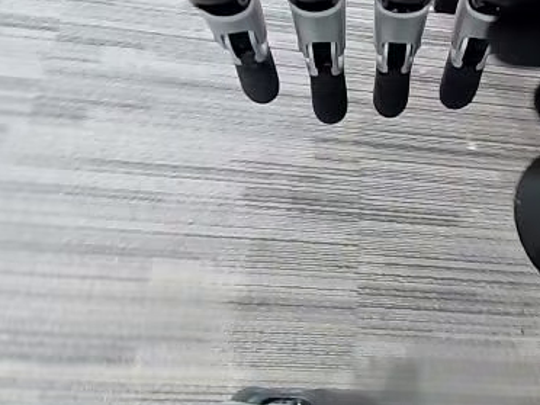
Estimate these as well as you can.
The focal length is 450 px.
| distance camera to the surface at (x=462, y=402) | 0.490 m |
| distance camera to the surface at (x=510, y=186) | 0.571 m |
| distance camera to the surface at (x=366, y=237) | 0.556 m |
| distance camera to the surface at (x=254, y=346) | 0.521 m |
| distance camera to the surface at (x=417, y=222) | 0.560 m |
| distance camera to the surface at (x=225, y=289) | 0.542 m |
